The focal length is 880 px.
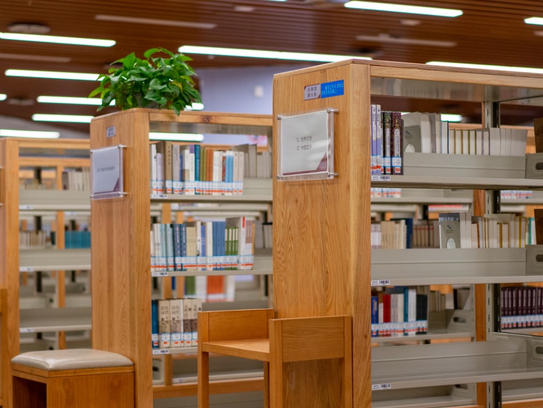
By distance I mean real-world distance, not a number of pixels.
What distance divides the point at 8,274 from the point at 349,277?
337 centimetres

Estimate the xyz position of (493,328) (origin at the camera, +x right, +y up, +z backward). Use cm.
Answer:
(118, -66, -469)

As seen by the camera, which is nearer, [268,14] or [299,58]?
[268,14]

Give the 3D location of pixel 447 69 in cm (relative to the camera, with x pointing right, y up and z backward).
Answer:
(77, 59, -385)

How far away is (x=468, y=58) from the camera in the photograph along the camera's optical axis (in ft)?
34.7

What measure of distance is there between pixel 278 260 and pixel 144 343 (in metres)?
1.40

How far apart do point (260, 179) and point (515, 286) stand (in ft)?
6.71

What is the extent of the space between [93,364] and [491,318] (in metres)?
2.16

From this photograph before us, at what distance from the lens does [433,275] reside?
3977 millimetres

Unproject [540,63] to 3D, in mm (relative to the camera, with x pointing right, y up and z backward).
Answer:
(3340, 1746, -10913)

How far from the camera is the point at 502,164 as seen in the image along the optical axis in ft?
14.1

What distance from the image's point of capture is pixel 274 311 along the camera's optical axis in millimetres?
3909

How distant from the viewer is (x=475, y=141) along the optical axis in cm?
425

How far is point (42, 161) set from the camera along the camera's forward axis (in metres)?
7.51

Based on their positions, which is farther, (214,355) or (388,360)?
(214,355)

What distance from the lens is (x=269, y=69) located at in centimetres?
1268

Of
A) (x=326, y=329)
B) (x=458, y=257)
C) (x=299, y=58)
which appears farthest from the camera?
(x=299, y=58)

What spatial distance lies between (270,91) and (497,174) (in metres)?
8.51

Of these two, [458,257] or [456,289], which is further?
[456,289]

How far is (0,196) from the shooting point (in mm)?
6201

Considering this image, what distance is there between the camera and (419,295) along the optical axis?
237 inches

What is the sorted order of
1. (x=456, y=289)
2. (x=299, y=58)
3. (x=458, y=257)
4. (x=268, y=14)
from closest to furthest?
(x=458, y=257)
(x=456, y=289)
(x=268, y=14)
(x=299, y=58)

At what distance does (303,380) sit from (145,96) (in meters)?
2.16
